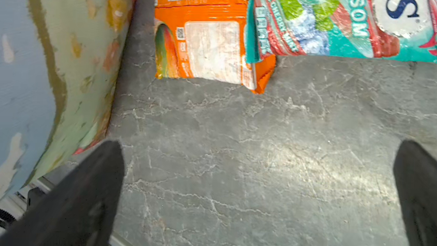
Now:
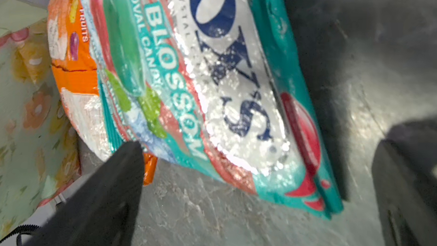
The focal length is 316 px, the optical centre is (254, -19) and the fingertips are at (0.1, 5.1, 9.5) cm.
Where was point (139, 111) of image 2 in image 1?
[309, 16]
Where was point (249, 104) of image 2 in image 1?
out of view
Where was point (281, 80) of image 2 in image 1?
out of view
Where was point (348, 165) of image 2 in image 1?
out of view
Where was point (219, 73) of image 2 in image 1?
out of view
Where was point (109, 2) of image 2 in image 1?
out of view
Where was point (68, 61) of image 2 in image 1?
out of view
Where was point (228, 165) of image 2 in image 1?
[383, 35]
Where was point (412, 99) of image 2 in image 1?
out of view
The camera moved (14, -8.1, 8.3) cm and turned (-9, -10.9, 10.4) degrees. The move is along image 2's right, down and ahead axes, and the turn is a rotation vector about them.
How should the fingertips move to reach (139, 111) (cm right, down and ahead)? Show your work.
Same point in image 1: (309, 16)
Lens distortion: small
Without the rotation = (309, 16) rotated by (9, 10.9, -10.4) degrees = (375, -50)
Parallax in x = 375 - 139 = 236 px
Pixels from centre = 375 - 254 = 121 px
Depth = (focal length · move right - pixels from centre · move ahead) / parallax = (316 · 14 - 121 · 8.3) / 236 = (4424 - 1004.3) / 236 = 3419.7 / 236 = 14.5 cm
Right of the camera ≈ -5.3 cm
Down from the camera ≈ 5.6 cm
Offset = (right, down, depth) - fingertips = (-5.3, 5.6, 14.5) - (0.1, 5.1, 9.5) = (-5.4, 0.5, 5.0) cm
Would the fingertips close on that exact spot? no
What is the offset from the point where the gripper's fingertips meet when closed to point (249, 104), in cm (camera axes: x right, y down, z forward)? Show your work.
Same point in image 1: out of view, so can't triangulate
Estimated depth ≈ 10.4 cm
Right of the camera ≈ -0.2 cm
Down from the camera ≈ 3.8 cm
Offset = (right, down, depth) - fingertips = (-0.2, 3.8, 10.4) - (0.1, 5.1, 9.5) = (-0.3, -1.3, 0.9) cm
Would the fingertips close on that exact spot? maybe
